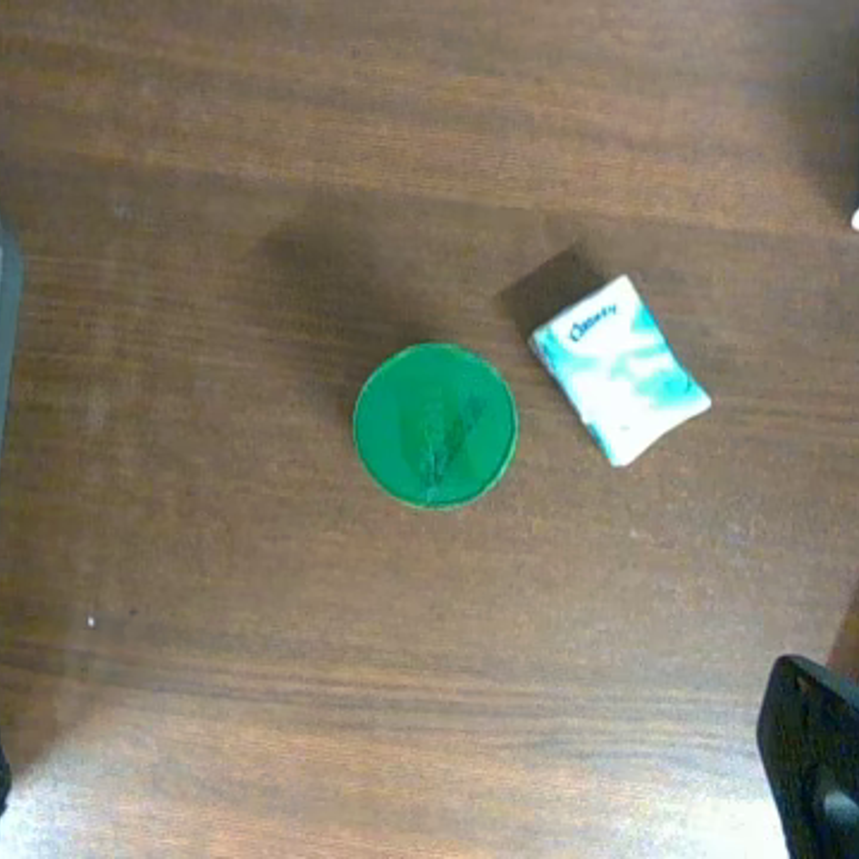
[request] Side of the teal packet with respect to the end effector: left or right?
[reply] right
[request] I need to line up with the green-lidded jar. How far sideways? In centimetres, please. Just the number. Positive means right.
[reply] +2.2
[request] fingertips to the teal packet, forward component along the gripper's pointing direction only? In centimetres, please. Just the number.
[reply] 27.1
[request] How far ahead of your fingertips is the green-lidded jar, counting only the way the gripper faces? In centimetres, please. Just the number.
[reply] 21.0
